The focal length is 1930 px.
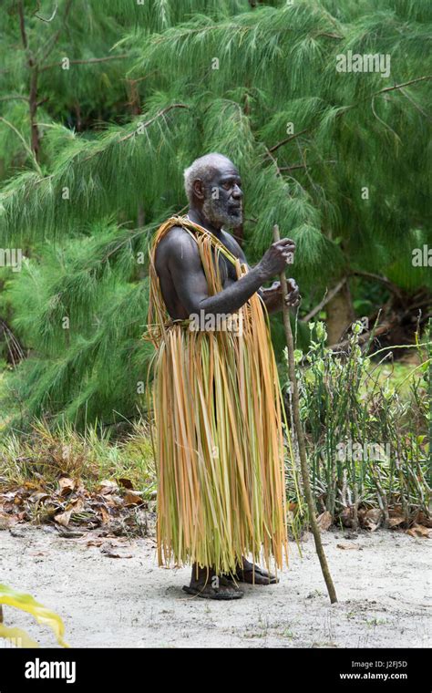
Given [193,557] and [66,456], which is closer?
[193,557]

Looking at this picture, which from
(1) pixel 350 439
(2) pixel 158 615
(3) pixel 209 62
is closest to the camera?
(2) pixel 158 615

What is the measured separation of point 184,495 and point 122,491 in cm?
297

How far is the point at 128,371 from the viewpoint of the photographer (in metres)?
11.9

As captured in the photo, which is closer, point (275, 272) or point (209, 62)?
point (275, 272)

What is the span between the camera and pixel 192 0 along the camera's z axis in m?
12.2

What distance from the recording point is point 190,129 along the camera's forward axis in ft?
38.0

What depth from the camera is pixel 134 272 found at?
1224 centimetres

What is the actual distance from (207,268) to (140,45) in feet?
24.1

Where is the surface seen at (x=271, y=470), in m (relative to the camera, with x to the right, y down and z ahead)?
(0.20, 0.45, 7.00)

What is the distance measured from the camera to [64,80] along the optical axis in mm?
16500

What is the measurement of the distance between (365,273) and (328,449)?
19.9 feet

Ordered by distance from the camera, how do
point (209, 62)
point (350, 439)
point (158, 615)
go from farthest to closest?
point (209, 62) > point (350, 439) > point (158, 615)

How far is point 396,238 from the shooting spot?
12.6m

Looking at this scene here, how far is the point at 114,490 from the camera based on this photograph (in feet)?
32.0

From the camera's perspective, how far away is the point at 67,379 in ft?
40.8

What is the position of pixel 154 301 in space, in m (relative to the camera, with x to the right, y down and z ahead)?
(-0.23, -0.17, 7.17)

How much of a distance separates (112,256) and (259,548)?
530cm

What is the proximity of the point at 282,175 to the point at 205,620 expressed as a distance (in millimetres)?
5662

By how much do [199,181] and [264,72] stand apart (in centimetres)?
380

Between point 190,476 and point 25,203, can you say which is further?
point 25,203

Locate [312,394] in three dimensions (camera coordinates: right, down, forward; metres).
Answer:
(0.46, 0.23, 9.31)

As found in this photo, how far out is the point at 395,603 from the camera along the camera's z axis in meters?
6.76
